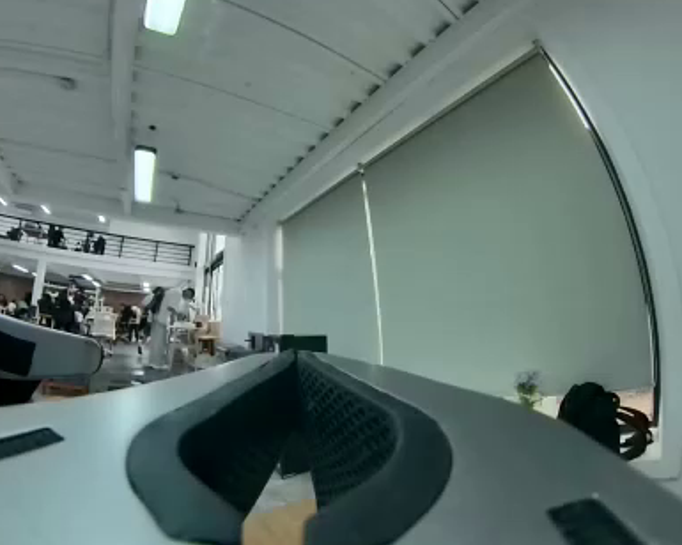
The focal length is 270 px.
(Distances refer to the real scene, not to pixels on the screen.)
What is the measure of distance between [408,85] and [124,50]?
6.331ft

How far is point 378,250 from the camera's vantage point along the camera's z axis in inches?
86.66

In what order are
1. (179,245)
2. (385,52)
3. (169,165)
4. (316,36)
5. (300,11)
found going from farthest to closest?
1. (179,245)
2. (169,165)
3. (385,52)
4. (316,36)
5. (300,11)

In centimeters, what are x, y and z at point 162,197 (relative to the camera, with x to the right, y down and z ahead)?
(-247.4, -98.2, 309.1)

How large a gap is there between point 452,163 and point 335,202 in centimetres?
131.5

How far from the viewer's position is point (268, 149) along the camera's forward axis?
2.46 m

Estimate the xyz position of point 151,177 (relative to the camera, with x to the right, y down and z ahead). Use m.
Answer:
(-1.828, -0.869, 2.074)

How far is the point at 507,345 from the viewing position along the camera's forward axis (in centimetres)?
140.0

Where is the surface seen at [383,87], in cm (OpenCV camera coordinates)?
(37.7, -142.7, 178.8)

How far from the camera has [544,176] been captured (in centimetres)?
122.7

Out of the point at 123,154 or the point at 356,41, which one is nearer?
the point at 356,41

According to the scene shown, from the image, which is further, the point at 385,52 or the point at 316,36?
the point at 385,52

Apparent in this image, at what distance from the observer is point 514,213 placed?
1.38 meters

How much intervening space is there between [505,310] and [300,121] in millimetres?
2127

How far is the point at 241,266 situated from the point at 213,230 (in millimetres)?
751

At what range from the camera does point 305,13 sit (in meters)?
1.12

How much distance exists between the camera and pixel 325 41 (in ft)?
4.43

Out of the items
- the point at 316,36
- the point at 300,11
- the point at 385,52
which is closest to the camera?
the point at 300,11

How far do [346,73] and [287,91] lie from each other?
1.571 feet

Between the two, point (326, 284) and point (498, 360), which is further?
point (326, 284)

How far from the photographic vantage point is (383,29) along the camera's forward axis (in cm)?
130.2

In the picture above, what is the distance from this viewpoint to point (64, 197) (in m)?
2.47

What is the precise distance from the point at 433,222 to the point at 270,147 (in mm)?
1744
